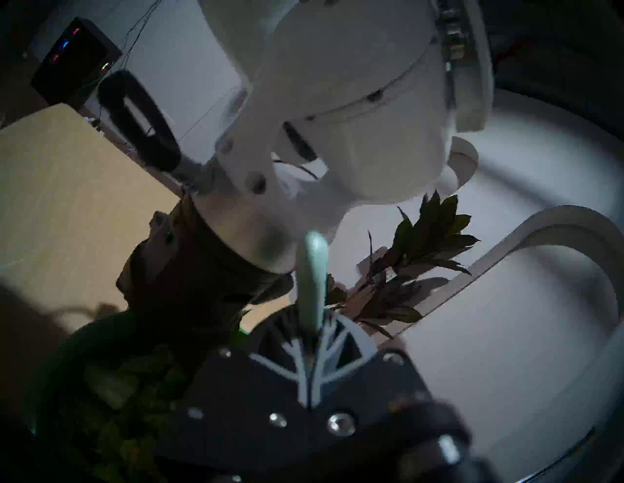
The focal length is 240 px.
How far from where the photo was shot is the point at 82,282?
7.51 inches

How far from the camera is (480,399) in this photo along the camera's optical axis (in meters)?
1.00

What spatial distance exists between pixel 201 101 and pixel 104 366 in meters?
2.26

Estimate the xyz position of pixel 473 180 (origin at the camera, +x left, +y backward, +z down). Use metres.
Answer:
(-1.144, -1.524, -0.425)

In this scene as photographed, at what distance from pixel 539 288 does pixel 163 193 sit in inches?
68.56

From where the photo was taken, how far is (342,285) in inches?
66.00

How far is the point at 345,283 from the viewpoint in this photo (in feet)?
5.48

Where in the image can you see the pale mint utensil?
[313, 277]

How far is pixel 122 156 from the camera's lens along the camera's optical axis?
14.49 inches

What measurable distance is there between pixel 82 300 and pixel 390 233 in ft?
6.36

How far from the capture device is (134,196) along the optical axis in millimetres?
339

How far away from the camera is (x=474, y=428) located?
935 millimetres

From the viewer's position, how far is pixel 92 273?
0.21m

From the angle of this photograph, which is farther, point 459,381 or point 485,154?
point 485,154

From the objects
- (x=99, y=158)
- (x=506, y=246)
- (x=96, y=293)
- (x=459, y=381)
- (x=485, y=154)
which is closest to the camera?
(x=96, y=293)

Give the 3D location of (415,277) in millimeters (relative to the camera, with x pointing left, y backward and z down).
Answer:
(-639, -1392, 214)

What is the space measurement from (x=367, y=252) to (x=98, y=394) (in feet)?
6.28

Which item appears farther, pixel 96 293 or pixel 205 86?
pixel 205 86
